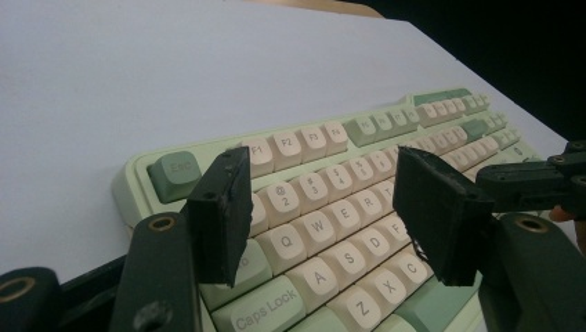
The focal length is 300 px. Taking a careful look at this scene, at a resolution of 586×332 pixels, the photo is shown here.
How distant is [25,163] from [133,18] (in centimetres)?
16.8

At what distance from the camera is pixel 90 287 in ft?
0.201

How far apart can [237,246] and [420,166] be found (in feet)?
0.185

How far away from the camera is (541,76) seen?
0.538 metres

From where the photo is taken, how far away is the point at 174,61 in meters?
0.235

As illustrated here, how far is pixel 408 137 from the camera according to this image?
0.224 m

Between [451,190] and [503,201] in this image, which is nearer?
[451,190]

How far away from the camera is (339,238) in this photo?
5.64 inches

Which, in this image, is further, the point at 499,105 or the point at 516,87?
the point at 516,87

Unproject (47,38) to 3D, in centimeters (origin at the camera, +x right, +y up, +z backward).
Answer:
(-16.7, 8.7, -20.2)

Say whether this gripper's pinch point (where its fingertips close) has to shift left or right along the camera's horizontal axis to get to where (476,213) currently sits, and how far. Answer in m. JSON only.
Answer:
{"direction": "right", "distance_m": 0.031}

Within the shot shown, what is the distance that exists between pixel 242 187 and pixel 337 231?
0.072 metres

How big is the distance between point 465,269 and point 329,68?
0.930 feet

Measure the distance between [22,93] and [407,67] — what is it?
40.2cm

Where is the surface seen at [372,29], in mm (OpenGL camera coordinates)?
(123, 212, -463)

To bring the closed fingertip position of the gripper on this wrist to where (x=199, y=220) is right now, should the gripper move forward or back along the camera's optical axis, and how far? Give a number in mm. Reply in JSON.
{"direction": "back", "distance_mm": 42}

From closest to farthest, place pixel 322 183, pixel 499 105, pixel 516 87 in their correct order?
pixel 322 183
pixel 499 105
pixel 516 87

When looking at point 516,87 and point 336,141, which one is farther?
point 516,87

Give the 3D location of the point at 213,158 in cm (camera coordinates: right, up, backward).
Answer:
(-3.8, 0.4, -14.5)

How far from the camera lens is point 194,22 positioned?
0.936 ft

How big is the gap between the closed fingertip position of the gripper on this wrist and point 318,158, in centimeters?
6.2

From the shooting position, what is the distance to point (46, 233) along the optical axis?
0.126 m

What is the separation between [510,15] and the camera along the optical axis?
1.823 ft

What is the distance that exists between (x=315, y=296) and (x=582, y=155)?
185mm

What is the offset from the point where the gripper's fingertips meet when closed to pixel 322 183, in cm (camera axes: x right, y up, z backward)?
(0.5, -0.7, -4.1)

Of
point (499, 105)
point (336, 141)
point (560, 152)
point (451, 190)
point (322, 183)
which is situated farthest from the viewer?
point (499, 105)

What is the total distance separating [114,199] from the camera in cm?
14.6
